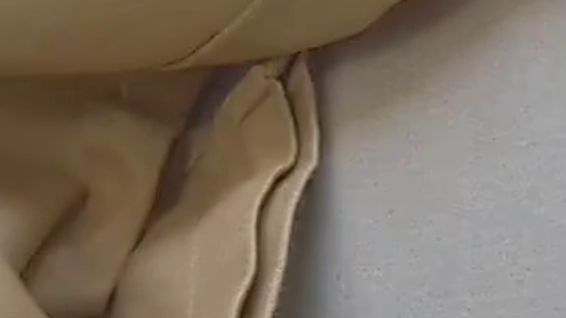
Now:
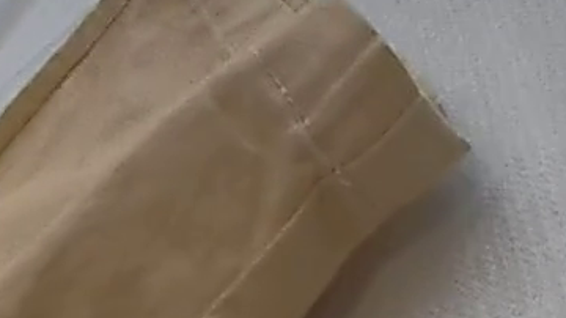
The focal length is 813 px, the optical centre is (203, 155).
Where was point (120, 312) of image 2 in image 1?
out of view
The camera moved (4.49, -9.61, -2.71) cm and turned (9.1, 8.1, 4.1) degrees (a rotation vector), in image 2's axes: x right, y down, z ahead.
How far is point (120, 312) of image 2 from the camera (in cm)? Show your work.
Match in image 1: out of view, so can't triangulate
Depth by eye ≈ 14.0 cm
